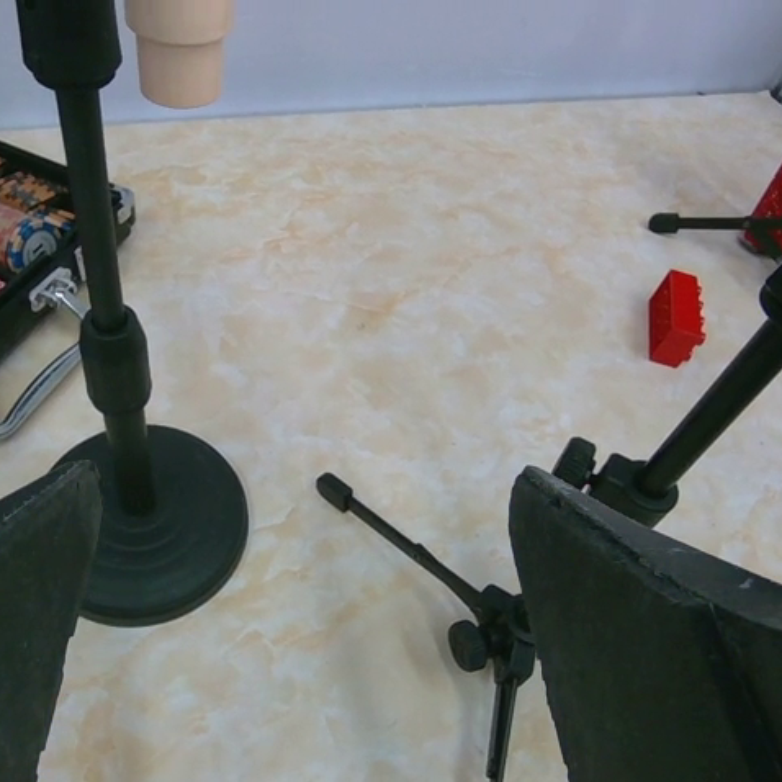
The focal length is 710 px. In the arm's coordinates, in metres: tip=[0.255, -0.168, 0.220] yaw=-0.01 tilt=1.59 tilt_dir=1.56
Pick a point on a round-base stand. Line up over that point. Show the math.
Round-base stand: at (159, 534)
Where the gripper would land: (250, 751)
Error right in the picture: about -0.050 m
Error up in the picture: about 0.092 m
Picture right, in the arm's axes = (cos(yaw), sin(yaw)) = (cos(-0.01), sin(-0.01)) = (1.000, -0.010)
Picture up, in the arm's axes = (-sin(yaw), cos(yaw)) = (0.010, 1.000)
Move = error right * picture right + error up * picture up = -0.050 * (1.000, -0.010) + 0.092 * (0.010, 1.000) = (-0.049, 0.092) m
Target = tip + move = (0.255, -0.168) + (-0.049, 0.092) = (0.206, -0.076) m
Distance to move = sqrt((-0.049)^2 + 0.092^2) = 0.104 m
Lined up to begin with (within 0.02 m)? 0.104 >= 0.02, so no
